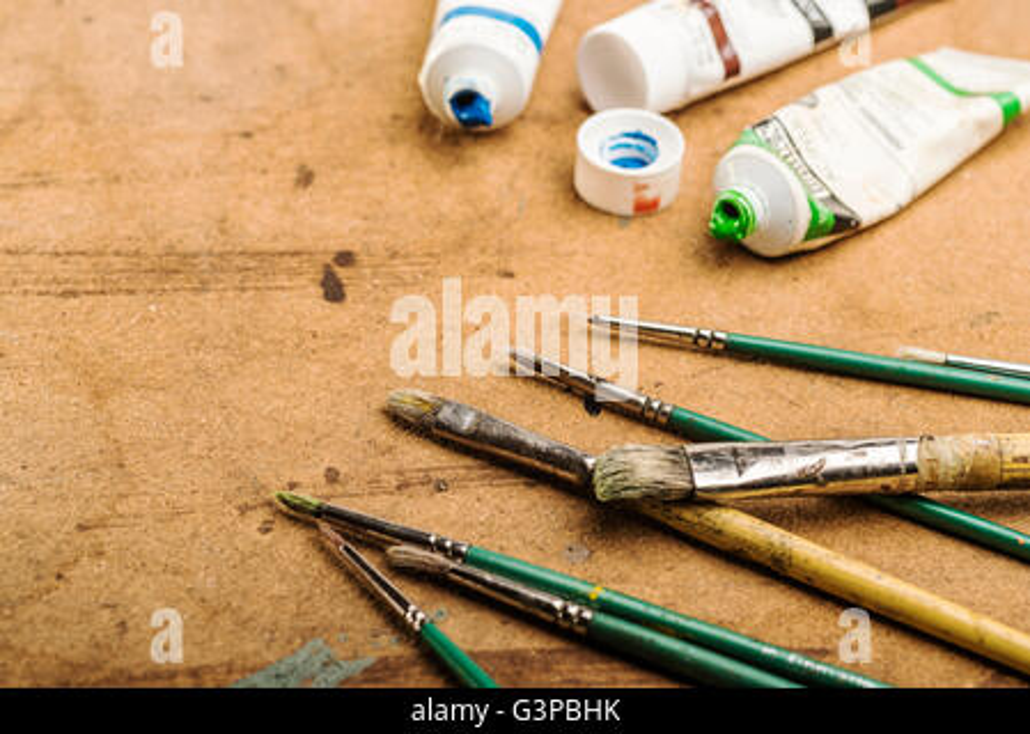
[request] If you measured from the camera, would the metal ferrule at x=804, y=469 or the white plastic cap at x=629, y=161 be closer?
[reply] the metal ferrule
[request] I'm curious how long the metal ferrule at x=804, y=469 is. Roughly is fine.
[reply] about 42 millimeters
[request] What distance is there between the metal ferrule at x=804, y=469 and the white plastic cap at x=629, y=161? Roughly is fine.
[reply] about 120 millimeters
